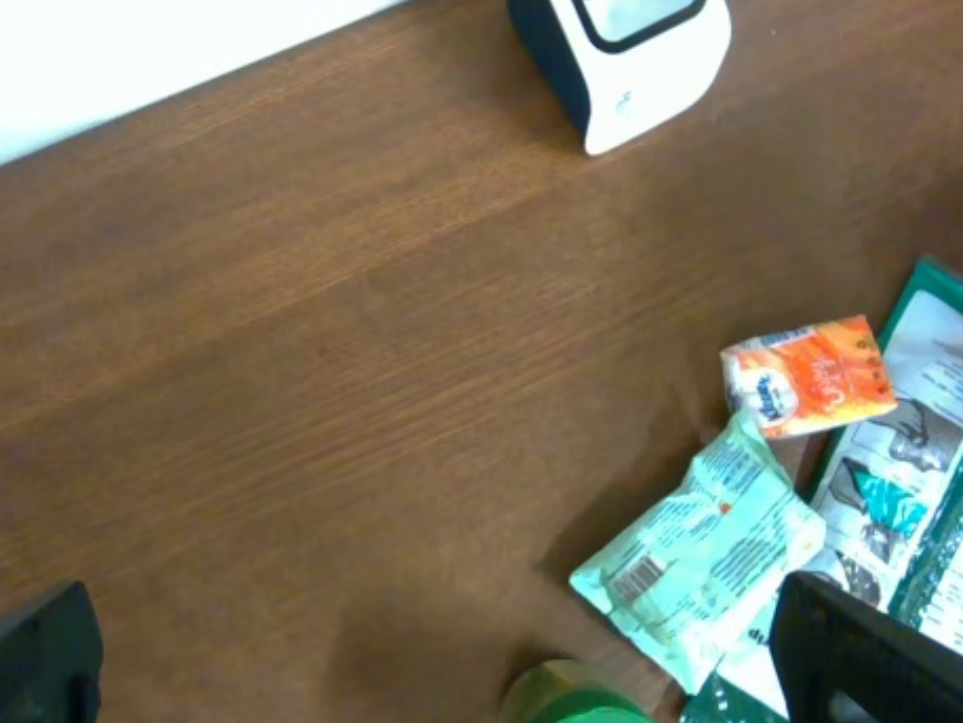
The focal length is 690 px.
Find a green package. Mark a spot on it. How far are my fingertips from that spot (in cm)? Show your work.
Where the fingertips would meet: at (434, 618), depth ≈ 9.5 cm
Green package: at (683, 576), depth ≈ 34.0 cm
Forward = object depth - fingertip depth = 34.0 - 9.5 = 24.5 cm
Right of the fingertips ≈ 12.2 cm
Down from the fingertips ≈ 6.6 cm
Distance = √(forward² + right² + down²) = √(24.5² + 12.2² + 6.6²) = 28.2 cm
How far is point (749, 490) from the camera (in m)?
0.341
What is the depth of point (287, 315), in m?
0.389
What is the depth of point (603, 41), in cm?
34.8
